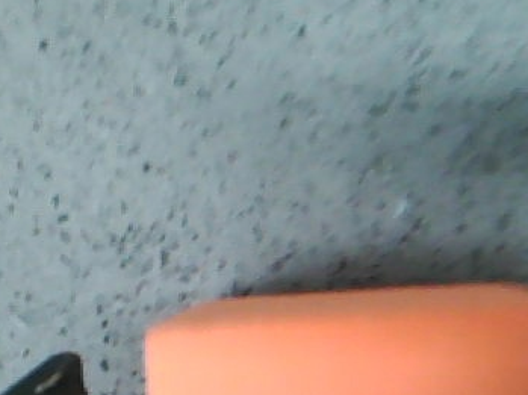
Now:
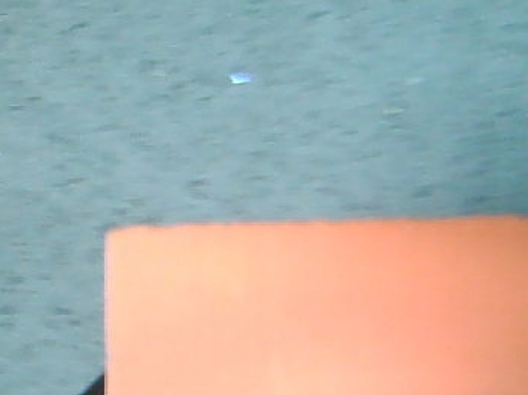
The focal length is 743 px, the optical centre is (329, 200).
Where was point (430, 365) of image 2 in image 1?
moved
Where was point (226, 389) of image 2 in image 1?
moved
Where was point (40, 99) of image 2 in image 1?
out of view
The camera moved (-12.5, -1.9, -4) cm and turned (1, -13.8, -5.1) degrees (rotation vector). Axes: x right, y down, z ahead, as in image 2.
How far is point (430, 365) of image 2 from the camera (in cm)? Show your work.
In image 1: it moved, so can't triangulate
Depth ≈ 8.5 cm
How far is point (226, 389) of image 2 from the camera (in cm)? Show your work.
In image 1: it moved, so can't triangulate
Depth ≈ 8.5 cm
